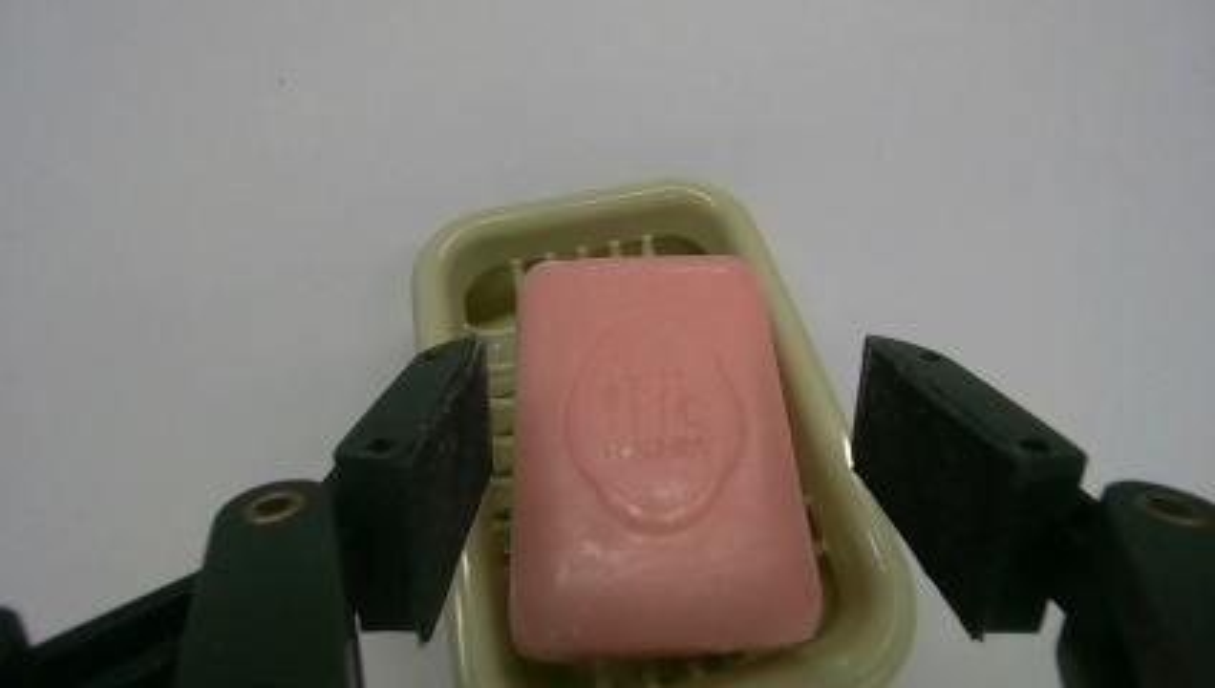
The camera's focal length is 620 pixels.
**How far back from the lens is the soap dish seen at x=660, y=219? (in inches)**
6.5 in.

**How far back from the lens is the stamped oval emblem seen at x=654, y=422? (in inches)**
4.5 in.

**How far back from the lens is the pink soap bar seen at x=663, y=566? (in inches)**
4.1 in.

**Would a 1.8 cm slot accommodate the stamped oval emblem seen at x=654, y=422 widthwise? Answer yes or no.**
No.

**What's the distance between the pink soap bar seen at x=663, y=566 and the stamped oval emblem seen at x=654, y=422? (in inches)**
1.0 in.

